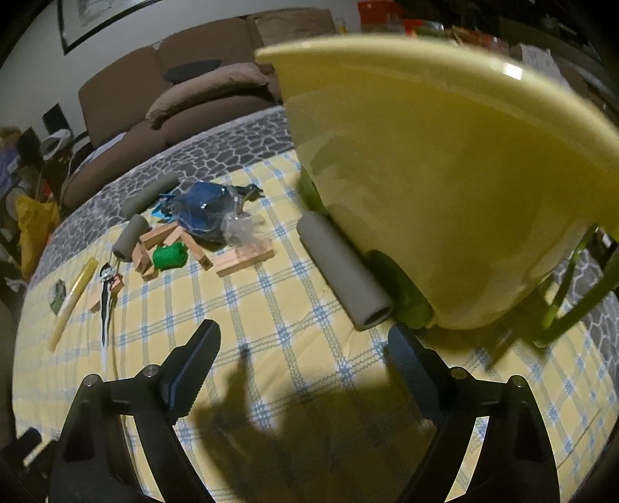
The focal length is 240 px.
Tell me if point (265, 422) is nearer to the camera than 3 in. Nope
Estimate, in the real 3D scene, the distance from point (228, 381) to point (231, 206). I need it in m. In the real scene, point (228, 381) and point (231, 206) are separated by 0.15 m, point to point.
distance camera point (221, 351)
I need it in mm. Point (221, 351) lies at roughly 152 mm from the camera.
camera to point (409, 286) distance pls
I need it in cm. From where the picture was taken, point (409, 286) is about 12 cm away.
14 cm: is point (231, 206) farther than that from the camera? Yep
